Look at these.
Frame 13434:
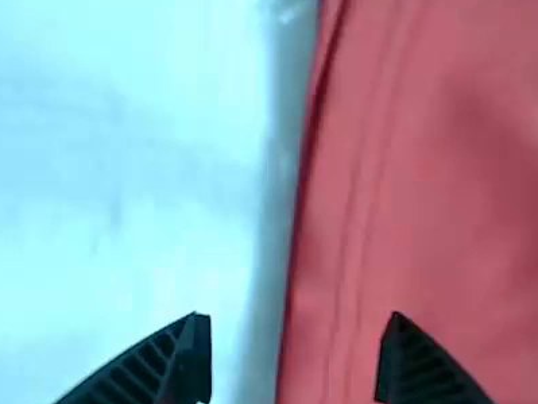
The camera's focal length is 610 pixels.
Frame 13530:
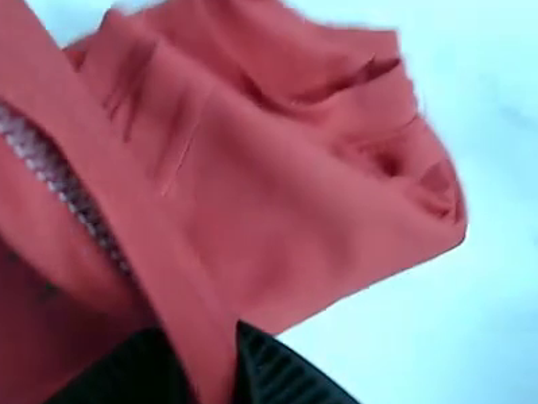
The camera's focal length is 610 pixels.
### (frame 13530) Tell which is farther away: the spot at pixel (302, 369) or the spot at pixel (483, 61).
The farther one is the spot at pixel (483, 61).

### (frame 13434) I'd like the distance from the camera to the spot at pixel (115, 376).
It's 10.6cm away.

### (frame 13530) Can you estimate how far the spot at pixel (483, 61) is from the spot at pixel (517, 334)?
The distance is about 9.9cm.

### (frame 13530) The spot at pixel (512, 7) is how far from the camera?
Roughly 20.3cm.

